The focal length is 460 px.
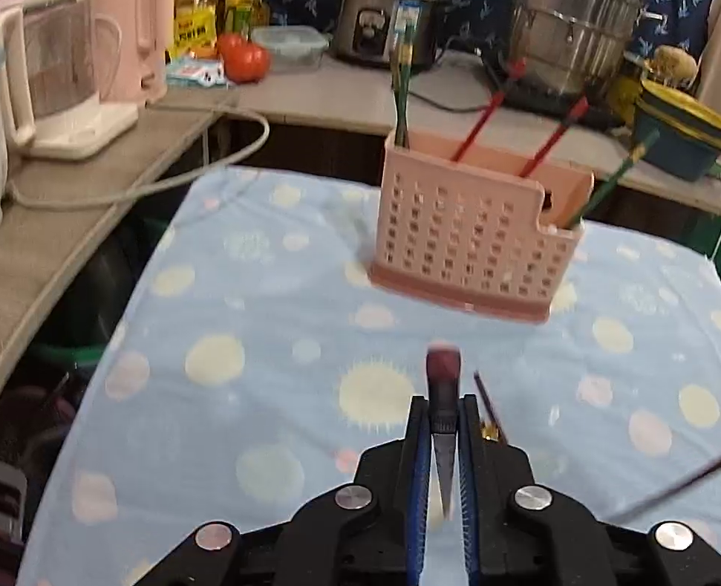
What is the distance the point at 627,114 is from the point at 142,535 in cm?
116.8

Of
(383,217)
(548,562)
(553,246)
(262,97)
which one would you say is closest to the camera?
(548,562)

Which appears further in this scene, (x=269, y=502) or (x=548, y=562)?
(x=269, y=502)

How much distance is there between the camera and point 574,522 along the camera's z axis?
0.065 m

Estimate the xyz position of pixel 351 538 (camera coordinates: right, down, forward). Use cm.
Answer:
(-0.3, 4.3, 7.3)

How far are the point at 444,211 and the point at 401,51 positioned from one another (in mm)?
154

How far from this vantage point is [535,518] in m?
0.068

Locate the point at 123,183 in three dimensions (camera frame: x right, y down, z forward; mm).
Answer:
(-270, -118, 454)

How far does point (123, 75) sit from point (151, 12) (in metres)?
0.104

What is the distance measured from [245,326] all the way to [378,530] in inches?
13.63

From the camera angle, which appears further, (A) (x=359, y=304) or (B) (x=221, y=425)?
(A) (x=359, y=304)

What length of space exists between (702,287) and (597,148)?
0.378m

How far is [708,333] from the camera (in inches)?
17.08

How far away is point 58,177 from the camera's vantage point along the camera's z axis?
46.0cm

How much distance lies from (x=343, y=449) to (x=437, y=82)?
83.8 centimetres

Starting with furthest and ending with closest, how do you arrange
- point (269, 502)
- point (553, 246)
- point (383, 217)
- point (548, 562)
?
point (383, 217) → point (553, 246) → point (269, 502) → point (548, 562)

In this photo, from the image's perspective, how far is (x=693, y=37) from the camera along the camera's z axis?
2.746 feet

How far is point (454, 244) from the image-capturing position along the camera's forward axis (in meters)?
0.401

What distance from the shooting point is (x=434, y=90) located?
86.1cm

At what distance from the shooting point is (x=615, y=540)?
0.213 ft

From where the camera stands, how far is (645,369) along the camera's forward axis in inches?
15.31

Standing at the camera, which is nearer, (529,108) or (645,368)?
(645,368)

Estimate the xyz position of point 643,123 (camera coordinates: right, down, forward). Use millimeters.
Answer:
(546, -342, 731)
